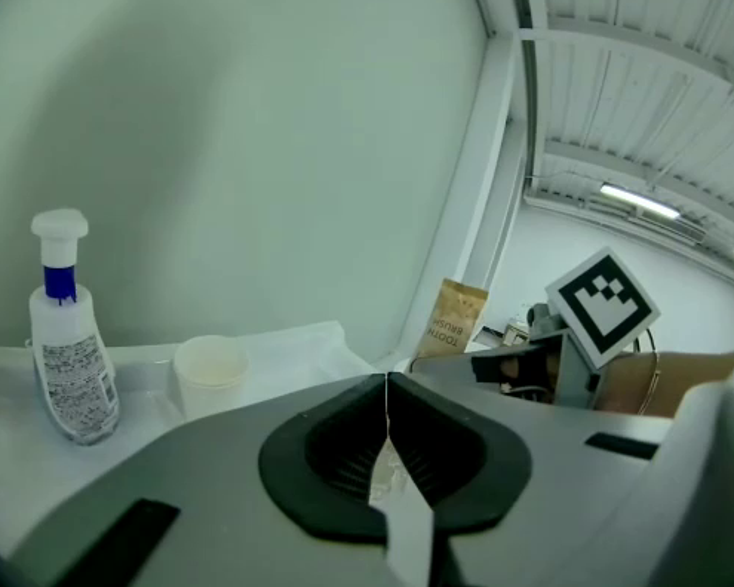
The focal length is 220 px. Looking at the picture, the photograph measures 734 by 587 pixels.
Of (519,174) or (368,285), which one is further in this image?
(519,174)

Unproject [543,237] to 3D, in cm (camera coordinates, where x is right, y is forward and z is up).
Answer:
(282.8, 289.7, 85.6)

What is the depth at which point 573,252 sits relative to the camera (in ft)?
8.734

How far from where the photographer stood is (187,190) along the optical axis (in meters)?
0.263

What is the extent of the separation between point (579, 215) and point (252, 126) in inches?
165.96

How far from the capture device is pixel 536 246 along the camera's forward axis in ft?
9.747

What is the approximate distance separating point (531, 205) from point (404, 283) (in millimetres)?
3525

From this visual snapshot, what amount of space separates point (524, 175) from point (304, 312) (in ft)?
11.144

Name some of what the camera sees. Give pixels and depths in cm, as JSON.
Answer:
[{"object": "packet", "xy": [455, 317], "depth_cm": 19.6}]

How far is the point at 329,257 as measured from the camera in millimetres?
551

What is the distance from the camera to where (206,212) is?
299 millimetres

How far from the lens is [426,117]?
620 millimetres

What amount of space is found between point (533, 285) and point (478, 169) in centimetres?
306.4

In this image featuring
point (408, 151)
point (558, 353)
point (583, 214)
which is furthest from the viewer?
point (583, 214)

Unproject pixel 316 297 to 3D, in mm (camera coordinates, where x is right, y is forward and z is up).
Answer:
(-129, 568, -10)

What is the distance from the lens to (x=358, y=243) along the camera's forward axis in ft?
2.023

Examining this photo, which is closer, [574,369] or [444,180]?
[574,369]

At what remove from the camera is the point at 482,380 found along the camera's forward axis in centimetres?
15.0
